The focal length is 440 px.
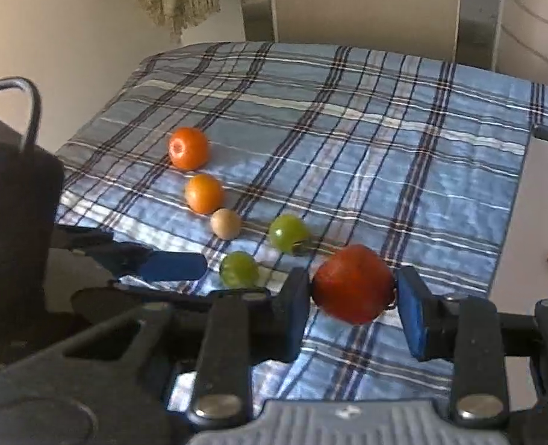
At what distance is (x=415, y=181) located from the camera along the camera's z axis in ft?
1.174

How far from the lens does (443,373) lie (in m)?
0.234

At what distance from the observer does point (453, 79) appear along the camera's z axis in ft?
1.458

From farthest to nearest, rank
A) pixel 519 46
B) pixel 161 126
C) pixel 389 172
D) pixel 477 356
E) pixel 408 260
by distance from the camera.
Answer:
pixel 519 46 → pixel 161 126 → pixel 389 172 → pixel 408 260 → pixel 477 356

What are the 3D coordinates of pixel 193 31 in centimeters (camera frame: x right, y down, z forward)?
(-14.7, -31.7, 70.4)

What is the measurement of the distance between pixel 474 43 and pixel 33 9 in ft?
1.977

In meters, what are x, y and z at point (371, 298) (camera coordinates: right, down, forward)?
(0.029, 0.023, 0.133)

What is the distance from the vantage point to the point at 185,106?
50.0 centimetres

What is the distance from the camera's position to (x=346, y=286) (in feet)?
0.435

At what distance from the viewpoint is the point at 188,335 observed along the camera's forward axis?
8.9cm

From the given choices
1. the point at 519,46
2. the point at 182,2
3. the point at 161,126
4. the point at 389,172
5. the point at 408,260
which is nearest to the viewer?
the point at 408,260

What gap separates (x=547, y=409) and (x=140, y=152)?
1.441ft

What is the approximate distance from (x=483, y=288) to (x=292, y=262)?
0.433 ft

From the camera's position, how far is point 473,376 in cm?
6.3

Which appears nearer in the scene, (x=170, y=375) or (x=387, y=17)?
(x=170, y=375)

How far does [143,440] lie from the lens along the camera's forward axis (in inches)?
2.07

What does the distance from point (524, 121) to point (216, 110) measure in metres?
0.334

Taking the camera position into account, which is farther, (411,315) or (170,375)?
(411,315)

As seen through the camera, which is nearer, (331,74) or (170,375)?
(170,375)

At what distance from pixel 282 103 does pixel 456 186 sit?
0.216m

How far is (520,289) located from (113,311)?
0.242 metres

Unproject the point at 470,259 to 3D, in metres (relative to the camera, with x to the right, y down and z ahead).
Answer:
(0.136, 0.028, 0.292)

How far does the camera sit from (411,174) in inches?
14.31
